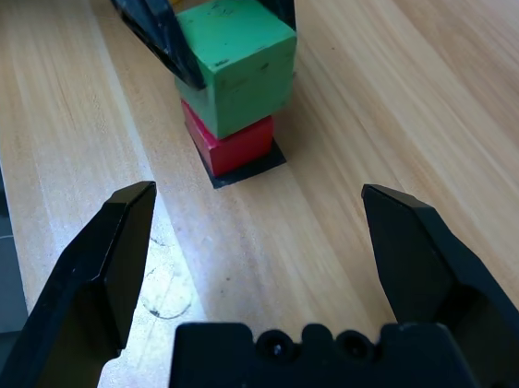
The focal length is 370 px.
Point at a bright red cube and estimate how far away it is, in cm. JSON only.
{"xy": [235, 146], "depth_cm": 20.8}
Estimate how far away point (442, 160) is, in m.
0.218
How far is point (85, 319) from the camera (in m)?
0.078
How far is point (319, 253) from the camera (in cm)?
20.1
